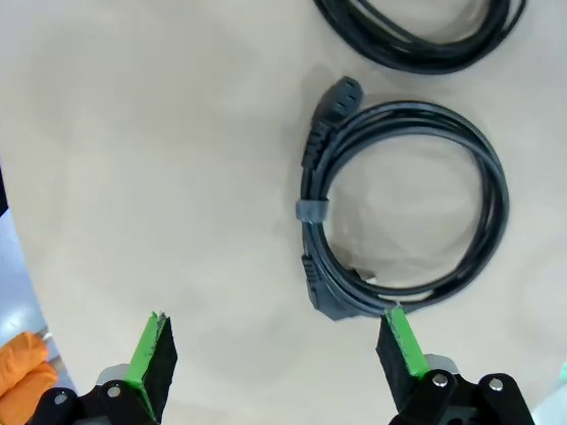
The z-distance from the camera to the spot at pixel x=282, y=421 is 369 mm.
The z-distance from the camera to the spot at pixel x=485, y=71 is 210 mm.
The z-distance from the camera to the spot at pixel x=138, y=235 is 293 mm.
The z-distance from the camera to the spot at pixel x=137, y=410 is 82 mm.
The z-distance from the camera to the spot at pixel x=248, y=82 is 235 mm.
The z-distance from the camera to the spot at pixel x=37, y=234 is 310 mm.
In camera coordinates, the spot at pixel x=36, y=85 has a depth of 249 mm.
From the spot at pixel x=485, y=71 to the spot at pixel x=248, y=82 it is 161 mm.
